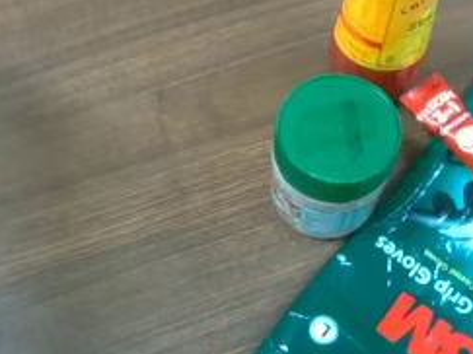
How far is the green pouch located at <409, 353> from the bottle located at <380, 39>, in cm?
17.6 cm
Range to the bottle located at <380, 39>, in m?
0.366 m
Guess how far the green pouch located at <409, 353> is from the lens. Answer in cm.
34.2 cm
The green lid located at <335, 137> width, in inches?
2.5 in
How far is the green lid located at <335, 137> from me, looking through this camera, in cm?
32.5 cm
